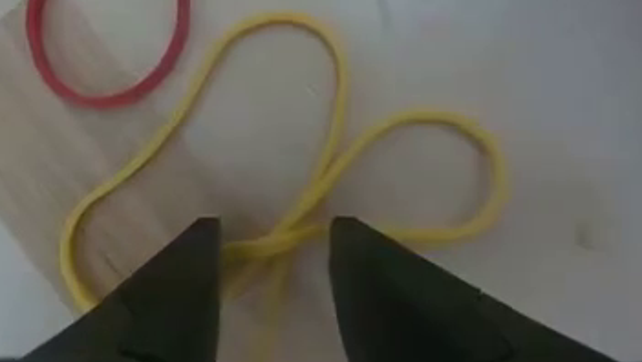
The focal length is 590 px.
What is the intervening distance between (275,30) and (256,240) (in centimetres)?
3.4

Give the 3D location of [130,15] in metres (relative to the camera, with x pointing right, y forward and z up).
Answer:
(-0.030, 0.090, 0.026)

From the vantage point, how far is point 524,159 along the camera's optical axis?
0.099 meters

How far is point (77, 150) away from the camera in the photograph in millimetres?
92

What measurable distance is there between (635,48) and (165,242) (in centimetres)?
7.9

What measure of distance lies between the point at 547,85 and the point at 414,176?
0.081 feet

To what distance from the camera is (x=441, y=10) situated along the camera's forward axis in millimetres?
95

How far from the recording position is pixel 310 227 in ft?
0.320

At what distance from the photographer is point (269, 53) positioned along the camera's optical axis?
0.093 meters

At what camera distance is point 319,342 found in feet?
0.330

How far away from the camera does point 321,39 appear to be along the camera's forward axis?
0.306ft

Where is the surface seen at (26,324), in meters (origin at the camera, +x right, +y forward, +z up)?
(-0.049, 0.095, -0.024)

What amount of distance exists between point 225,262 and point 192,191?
0.013 meters

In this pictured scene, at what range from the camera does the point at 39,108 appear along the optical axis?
0.296 ft

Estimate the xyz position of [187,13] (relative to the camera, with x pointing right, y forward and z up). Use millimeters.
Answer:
(-21, 91, 26)

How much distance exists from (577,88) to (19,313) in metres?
0.097

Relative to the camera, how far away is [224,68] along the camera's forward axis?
0.303 feet
